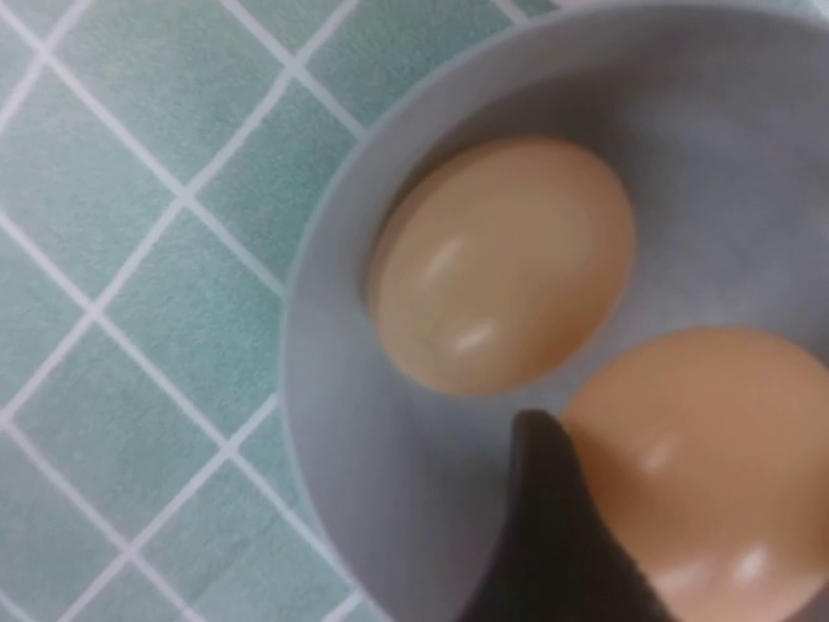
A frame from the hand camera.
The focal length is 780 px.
Input: need width of the egg at pixel <501, 264>
Reply in plain English.
Output: It's about 5.7cm across.
